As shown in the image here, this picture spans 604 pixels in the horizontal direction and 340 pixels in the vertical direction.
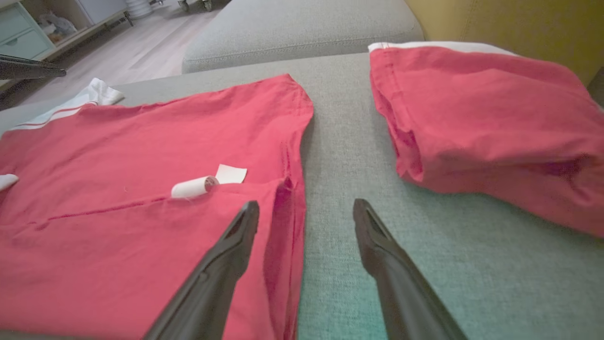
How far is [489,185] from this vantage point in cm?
13.6

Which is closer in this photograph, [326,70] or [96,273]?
[96,273]

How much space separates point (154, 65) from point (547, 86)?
1865mm

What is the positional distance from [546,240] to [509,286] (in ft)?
0.133

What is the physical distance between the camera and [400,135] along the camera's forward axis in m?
0.141

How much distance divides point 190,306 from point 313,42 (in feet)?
1.688

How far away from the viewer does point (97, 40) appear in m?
2.178

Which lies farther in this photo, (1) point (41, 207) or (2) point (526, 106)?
(1) point (41, 207)

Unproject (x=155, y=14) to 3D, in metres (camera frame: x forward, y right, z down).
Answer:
(2.483, -1.631, -1.930)

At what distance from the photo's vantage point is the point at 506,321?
110 millimetres

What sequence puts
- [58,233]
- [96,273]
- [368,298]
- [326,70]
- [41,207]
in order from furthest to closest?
1. [326,70]
2. [41,207]
3. [58,233]
4. [96,273]
5. [368,298]

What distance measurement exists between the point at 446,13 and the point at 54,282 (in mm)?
635

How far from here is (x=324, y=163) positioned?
0.181 metres

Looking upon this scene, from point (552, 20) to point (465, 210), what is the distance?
449mm

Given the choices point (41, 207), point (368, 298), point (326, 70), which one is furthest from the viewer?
point (326, 70)

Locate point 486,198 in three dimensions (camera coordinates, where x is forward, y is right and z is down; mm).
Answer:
(148, 119, 6)

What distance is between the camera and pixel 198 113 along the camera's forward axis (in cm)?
23.5

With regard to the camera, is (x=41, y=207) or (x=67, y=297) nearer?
(x=67, y=297)

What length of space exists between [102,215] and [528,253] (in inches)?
11.18

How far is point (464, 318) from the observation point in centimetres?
11.3

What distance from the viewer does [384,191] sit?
160 mm

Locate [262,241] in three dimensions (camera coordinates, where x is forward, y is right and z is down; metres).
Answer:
(0.134, -0.023, 0.030)

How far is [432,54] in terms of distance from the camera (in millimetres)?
189
